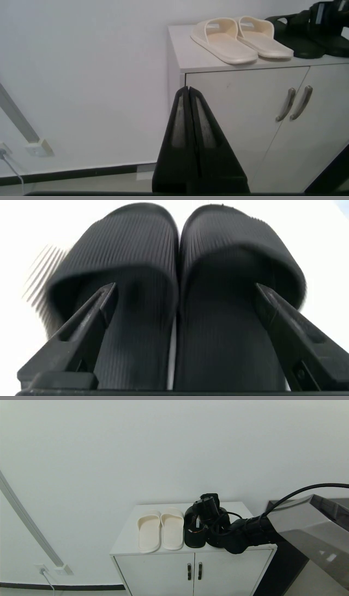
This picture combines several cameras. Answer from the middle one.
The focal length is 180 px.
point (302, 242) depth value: 22.6 cm
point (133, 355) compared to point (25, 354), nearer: point (133, 355)
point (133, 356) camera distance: 14.4 cm
